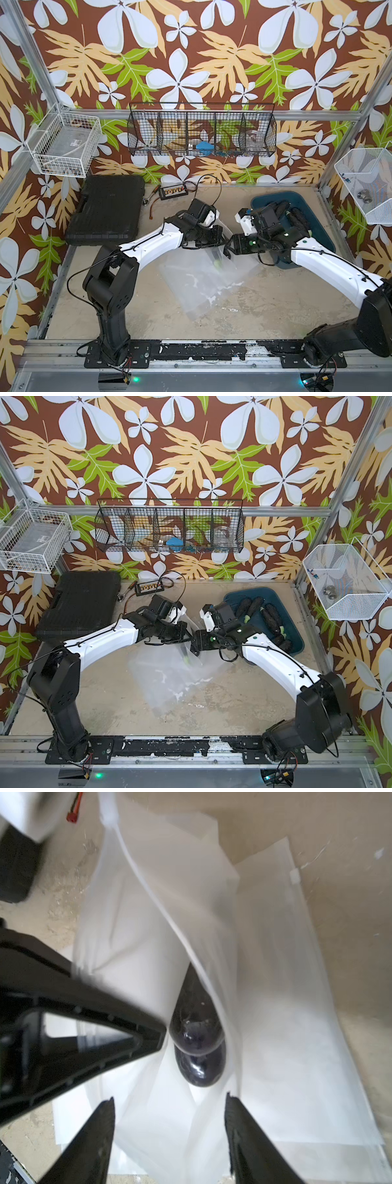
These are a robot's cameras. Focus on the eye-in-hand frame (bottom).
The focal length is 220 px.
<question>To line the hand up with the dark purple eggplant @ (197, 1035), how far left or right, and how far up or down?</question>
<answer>Before approaching the dark purple eggplant @ (197, 1035), the arm must first move 1.6 cm right and 0.9 cm up.</answer>
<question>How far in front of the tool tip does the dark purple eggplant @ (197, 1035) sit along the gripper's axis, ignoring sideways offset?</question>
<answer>For the fingertips to be even with the dark purple eggplant @ (197, 1035), the arm must advance 3.8 cm.</answer>
